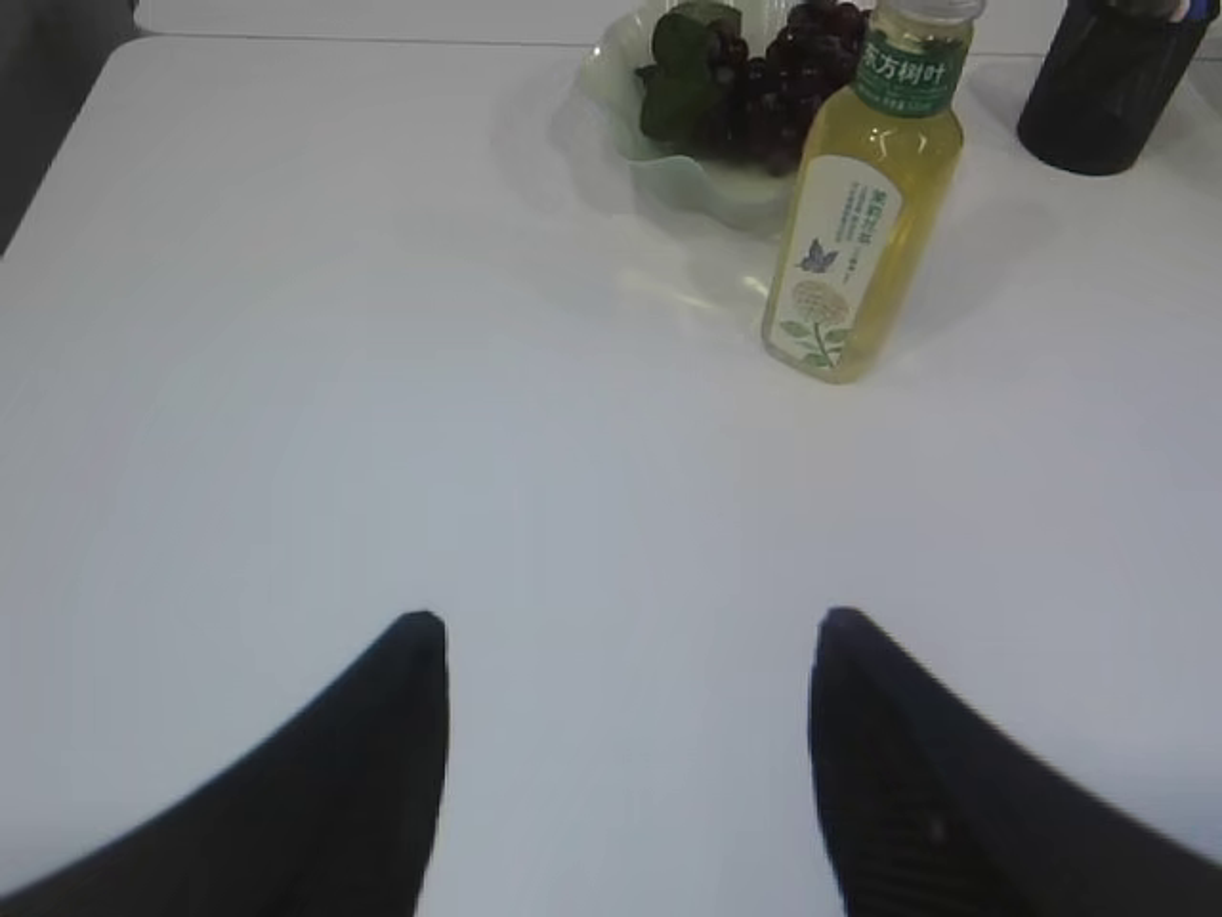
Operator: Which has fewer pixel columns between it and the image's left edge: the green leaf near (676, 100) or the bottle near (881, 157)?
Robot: the green leaf
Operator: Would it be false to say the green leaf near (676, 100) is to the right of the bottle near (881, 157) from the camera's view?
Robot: yes
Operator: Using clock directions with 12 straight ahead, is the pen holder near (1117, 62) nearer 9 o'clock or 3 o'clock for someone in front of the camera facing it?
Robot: 9 o'clock
